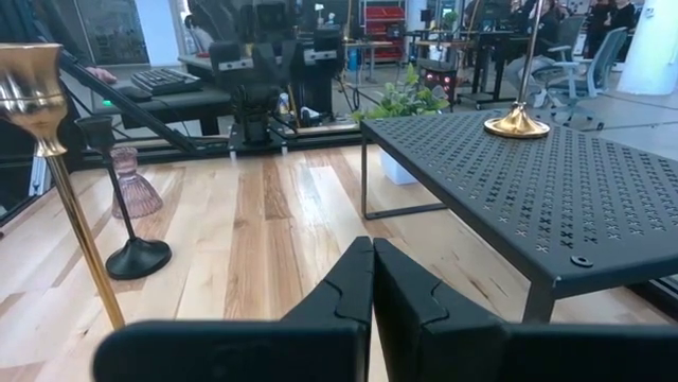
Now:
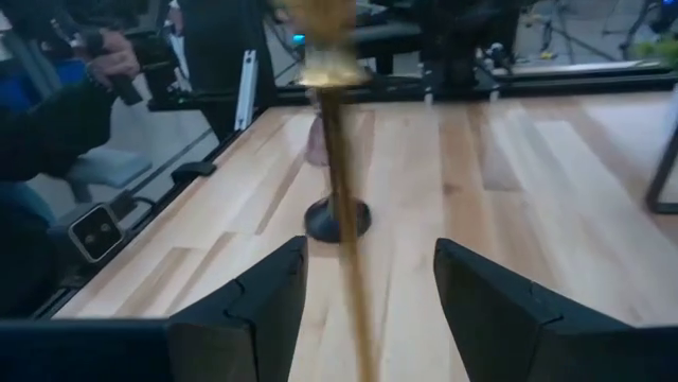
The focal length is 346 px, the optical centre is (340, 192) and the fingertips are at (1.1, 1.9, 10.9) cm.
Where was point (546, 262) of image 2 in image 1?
[297, 262]
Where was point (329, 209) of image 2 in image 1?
[129, 252]
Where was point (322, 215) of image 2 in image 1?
[123, 258]
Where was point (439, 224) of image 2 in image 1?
[227, 250]
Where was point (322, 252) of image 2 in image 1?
[122, 288]
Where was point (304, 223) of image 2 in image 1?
[106, 268]
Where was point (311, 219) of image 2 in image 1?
[113, 264]
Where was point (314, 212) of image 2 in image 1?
[115, 258]
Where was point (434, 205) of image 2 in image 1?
[225, 237]
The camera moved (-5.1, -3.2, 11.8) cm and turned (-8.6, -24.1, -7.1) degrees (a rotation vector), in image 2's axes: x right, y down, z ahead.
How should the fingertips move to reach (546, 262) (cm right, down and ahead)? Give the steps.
Match in image 1: (297, 262)
Lens distortion: small
With the camera's turn undone = (297, 262) rotated by (8.6, 24.1, 7.1) degrees = (440, 213)
Shift in x = 440 − 546 = -106 px
Pixels from centre = 440 − 340 = 100 px
Depth = (focal length × move right − pixels from centre × move ahead) / shift = (346 × (-5.1) − 100 × 11.8) / (-106) = (-1764.6 − 1180) / (-106) = -2944.6 / (-106) = 27.8 cm
Right of the camera ≈ 16.8 cm
Down from the camera ≈ 5.7 cm
Offset = (right, down, depth) − fingertips = (16.8, 5.7, 27.8) − (1.1, 1.9, 10.9) = (15.7, 3.8, 16.9) cm
Between the fingers? no
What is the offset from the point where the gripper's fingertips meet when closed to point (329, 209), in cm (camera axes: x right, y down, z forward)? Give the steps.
Match in image 1: (129, 252)
Lens distortion: small, but the point shifts too little to triangulate reliably
Depth by eye ≈ 33.2 cm
Right of the camera = (x − centre x) × depth / focal length = (329 − 340) × 33.2 / 346 = -1.1 cm
Down from the camera = (y − centre y) × depth / focal length = (209 − 192) × 33.2 / 346 = 1.6 cm
Offset = (right, down, depth) − fingertips = (-1.1, 1.6, 33.2) − (1.1, 1.9, 10.9) = (-2.2, -0.3, 22.3) cm
Between the fingers? no
